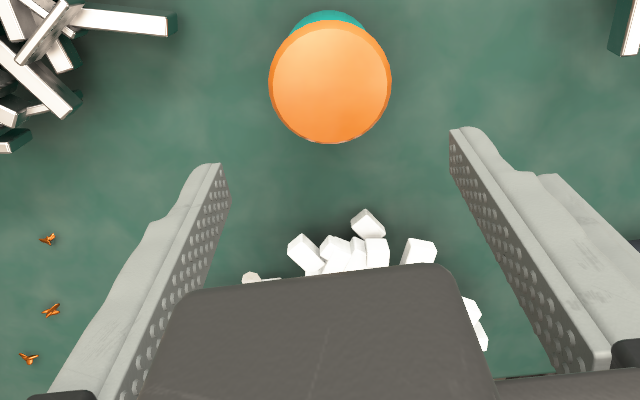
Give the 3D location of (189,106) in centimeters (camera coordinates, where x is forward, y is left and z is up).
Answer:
(34.1, 9.7, 6.9)

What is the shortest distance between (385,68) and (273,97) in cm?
6.2

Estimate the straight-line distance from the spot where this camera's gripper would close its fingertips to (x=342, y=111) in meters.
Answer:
0.092

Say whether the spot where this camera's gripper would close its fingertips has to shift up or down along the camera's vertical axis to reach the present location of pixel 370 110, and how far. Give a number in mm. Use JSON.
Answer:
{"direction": "up", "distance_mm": 37}

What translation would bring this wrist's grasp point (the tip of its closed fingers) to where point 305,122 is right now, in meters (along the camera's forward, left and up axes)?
(0.088, 0.014, 0.031)

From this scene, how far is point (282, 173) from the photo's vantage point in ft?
1.203

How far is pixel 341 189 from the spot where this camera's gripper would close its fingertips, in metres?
0.205

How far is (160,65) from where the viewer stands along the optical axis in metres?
0.327

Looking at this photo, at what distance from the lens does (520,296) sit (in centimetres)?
10.5

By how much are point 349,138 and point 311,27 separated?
0.207 ft

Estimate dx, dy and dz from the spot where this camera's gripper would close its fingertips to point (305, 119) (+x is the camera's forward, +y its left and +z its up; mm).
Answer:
(87, 14, 32)

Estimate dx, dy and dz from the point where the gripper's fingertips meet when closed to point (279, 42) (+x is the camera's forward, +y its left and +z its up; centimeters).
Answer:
(15.1, 3.4, 9.7)

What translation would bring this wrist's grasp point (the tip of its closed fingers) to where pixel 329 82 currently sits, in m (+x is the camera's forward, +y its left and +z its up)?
(0.076, 0.001, 0.050)

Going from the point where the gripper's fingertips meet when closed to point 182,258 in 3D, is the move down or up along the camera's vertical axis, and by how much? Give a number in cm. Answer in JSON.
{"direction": "down", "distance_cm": 2.7}

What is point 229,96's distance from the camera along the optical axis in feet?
1.106

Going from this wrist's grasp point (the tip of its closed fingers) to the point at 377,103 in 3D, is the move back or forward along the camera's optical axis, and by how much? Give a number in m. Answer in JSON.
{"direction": "forward", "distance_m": 0.084}

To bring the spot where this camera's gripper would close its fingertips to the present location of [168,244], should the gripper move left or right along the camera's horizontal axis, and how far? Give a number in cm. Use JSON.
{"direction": "left", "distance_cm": 4.6}

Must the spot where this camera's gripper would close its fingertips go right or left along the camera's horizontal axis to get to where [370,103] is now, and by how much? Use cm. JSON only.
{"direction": "right", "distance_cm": 2.2}

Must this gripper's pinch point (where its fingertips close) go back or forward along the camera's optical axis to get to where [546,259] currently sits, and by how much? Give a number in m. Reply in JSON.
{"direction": "back", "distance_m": 0.073}

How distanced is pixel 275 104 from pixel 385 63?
2.49 inches
